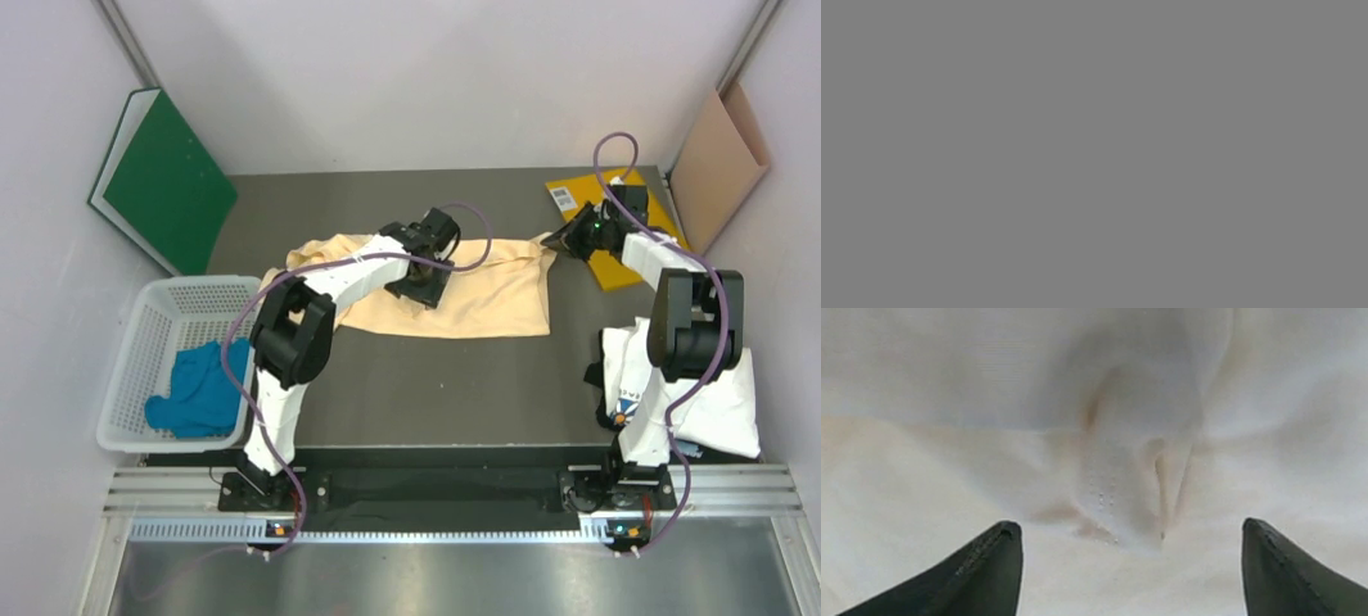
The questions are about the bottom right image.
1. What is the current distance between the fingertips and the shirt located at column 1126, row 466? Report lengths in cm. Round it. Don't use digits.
two centimetres
